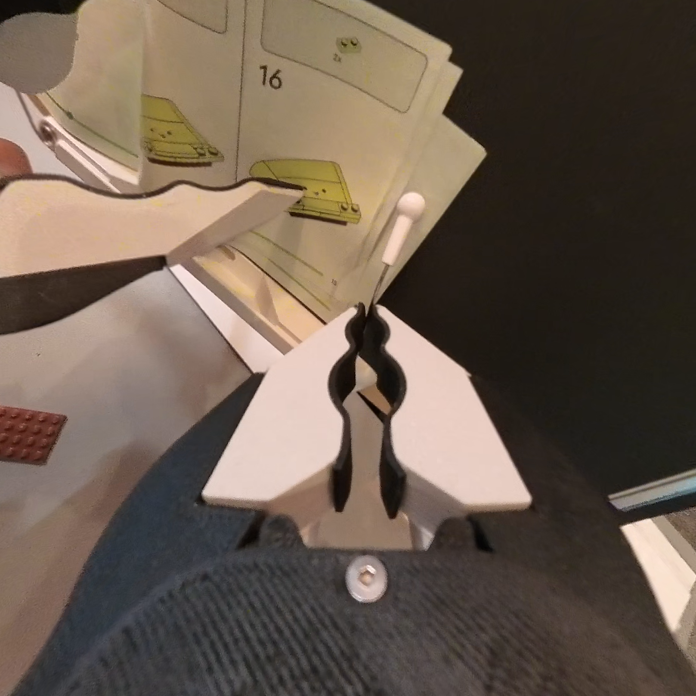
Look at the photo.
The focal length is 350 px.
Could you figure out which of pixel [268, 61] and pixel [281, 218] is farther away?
pixel [281, 218]
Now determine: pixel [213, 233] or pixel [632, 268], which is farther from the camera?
pixel [213, 233]
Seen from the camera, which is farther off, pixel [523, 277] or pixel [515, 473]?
pixel [523, 277]
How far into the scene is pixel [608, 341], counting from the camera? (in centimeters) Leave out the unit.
11.2
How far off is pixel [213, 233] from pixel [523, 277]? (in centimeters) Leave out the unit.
11.1
